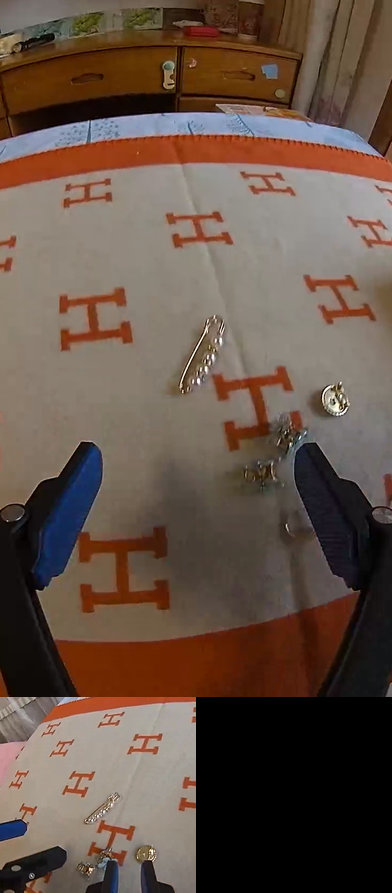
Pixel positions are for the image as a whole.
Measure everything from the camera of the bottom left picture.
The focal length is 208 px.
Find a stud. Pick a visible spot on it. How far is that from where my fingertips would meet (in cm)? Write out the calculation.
Where the fingertips would meet: pixel (130, 869), depth ≈ 12.9 cm
Stud: pixel (146, 853), depth ≈ 19.9 cm
Ahead = object depth - fingertip depth = 19.9 - 12.9 = 7.0 cm
Right of the fingertips ≈ 1.6 cm
Down from the fingertips ≈ 0.3 cm
Distance = √(ahead² + right² + down²) = √(7.0² + 1.6² + 0.3²) = 7.2 cm
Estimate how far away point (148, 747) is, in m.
0.28
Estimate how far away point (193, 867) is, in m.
0.18
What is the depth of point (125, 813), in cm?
23.6
